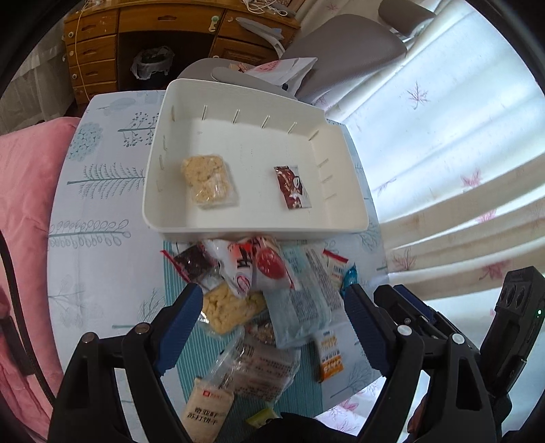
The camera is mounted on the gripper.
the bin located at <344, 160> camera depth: 351 mm
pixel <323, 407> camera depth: 283 mm
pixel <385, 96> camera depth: 381 mm
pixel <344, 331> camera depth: 345 mm
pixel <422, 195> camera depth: 348 mm
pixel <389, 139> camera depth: 415 mm
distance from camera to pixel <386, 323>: 74 mm
